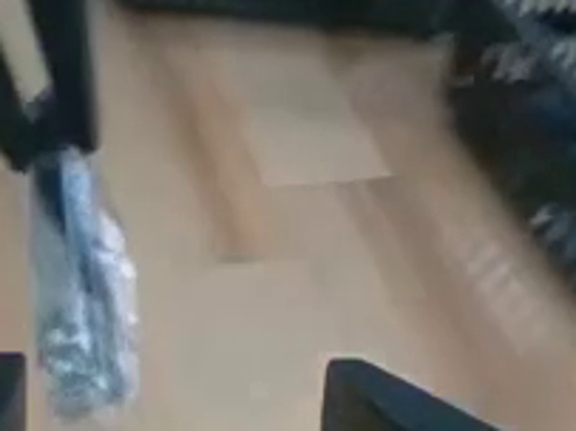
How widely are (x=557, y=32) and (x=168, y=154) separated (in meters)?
0.136

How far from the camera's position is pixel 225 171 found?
0.266 m

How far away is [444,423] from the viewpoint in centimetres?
9.0

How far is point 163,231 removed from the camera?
24.4cm

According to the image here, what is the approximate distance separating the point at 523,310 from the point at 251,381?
8.3 cm

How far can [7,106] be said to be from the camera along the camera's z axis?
19.4 centimetres

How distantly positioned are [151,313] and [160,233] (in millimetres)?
26

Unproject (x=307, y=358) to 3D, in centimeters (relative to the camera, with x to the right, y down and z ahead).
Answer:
(0.4, 3.5, 23.0)

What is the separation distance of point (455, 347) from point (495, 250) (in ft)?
0.133

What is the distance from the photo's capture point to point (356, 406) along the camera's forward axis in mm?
98

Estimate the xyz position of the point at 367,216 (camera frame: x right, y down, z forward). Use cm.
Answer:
(2.1, 0.1, 27.0)

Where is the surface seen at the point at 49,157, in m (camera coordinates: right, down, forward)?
(-0.052, -0.013, 0.197)

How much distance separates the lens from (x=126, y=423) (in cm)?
20.2

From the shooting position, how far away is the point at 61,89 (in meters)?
0.193

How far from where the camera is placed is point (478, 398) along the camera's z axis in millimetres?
237

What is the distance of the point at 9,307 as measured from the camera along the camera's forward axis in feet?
0.702

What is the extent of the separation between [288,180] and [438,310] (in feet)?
0.182
